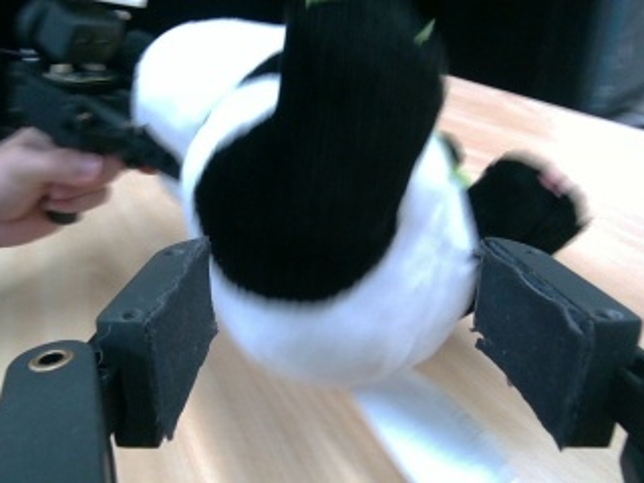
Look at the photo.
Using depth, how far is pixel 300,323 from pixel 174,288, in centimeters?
8 cm

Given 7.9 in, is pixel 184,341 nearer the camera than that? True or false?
true

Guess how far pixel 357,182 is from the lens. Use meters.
0.13 m

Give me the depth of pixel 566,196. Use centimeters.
19 cm

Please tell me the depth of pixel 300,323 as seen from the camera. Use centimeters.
15 cm

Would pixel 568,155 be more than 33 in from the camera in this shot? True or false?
false

